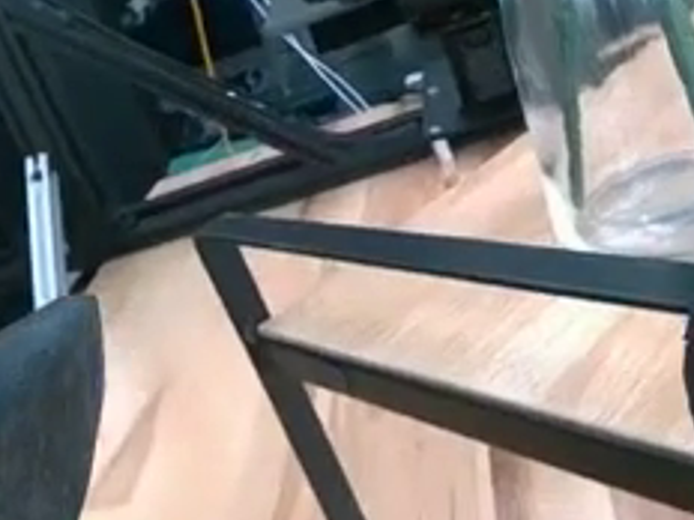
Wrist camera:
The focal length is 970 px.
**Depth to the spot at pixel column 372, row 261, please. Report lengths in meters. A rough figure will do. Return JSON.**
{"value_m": 0.20}

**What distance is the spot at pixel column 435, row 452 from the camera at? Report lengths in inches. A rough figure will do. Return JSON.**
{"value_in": 17}

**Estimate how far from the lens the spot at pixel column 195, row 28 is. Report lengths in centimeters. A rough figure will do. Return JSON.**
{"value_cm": 345}

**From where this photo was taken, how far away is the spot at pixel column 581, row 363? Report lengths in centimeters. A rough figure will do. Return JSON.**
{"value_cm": 19}

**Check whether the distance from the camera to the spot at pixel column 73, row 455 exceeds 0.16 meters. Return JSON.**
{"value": false}

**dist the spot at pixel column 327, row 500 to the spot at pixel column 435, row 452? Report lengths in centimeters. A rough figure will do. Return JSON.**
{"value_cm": 16}

